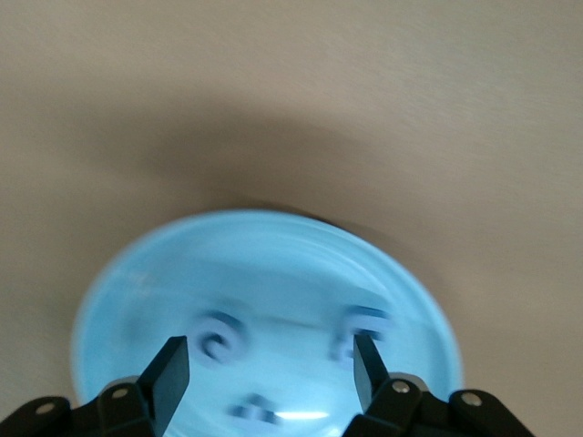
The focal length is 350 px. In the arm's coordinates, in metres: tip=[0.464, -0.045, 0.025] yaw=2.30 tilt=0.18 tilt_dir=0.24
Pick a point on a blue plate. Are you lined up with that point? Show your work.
Blue plate: at (270, 291)
Spot straight below the gripper: (277, 316)
Offset right in the image ≈ -0.003 m
Offset up in the image ≈ 0.015 m
Image right, in the arm's axes = (cos(yaw), sin(yaw)) = (cos(2.30), sin(2.30)) = (-0.666, 0.746)
Image up, in the arm's axes = (-sin(yaw), cos(yaw)) = (-0.746, -0.666)
Move = offset right × image right + offset up × image up = -0.003 × (-0.666, 0.746) + 0.015 × (-0.746, -0.666) = (-0.009, -0.012) m
Goal = tip + move = (0.464, -0.045) + (-0.009, -0.012) = (0.455, -0.057) m
Distance to move = √((-0.009)² + (-0.012)²) = 0.015 m
Lined up (within 0.02 m)? 0.015 < 0.02, so yes
